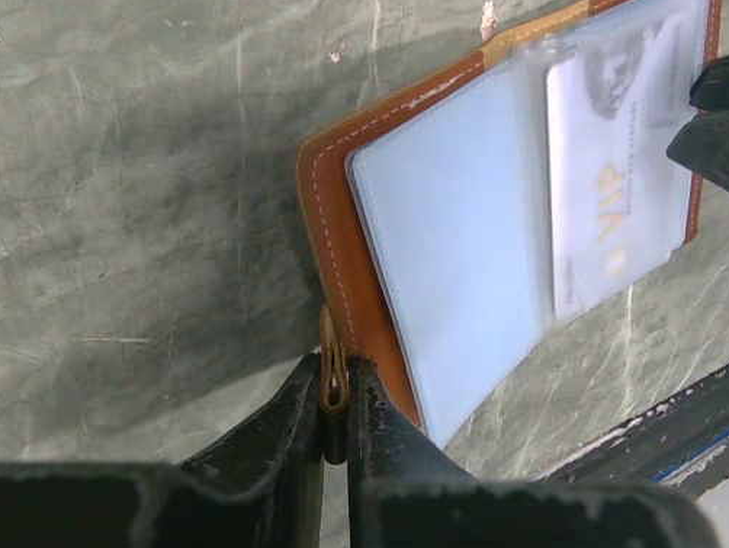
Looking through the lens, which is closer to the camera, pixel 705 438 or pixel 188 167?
pixel 188 167

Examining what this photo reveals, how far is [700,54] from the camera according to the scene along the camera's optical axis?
0.18 meters

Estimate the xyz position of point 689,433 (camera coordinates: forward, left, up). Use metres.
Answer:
(0.323, -0.188, -0.093)

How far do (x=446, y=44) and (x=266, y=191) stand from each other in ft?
0.19

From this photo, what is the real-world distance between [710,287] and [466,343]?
17.1 cm

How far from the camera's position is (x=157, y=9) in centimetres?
10.8

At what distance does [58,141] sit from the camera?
0.356ft

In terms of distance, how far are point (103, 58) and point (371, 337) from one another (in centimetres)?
8.2

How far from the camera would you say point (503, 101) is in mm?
143

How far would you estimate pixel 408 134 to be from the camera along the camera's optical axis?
124 mm

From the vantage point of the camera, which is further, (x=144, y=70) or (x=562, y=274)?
(x=562, y=274)

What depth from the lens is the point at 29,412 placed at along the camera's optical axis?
12.5 cm

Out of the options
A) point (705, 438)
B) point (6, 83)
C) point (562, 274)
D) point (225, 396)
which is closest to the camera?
point (6, 83)

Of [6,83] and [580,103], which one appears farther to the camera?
[580,103]

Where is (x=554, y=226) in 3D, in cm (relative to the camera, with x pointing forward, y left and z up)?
(17.2, -5.7, 1.4)

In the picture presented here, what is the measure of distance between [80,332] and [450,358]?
93 mm

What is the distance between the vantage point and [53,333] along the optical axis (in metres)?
0.12

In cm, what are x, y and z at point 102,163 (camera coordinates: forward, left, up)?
(11.4, 5.2, 2.2)

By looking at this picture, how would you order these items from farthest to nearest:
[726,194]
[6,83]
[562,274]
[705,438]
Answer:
[705,438]
[726,194]
[562,274]
[6,83]

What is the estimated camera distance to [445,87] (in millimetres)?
132

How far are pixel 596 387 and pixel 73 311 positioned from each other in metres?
0.21

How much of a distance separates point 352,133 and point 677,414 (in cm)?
27.5

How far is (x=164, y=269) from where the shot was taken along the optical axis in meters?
0.13
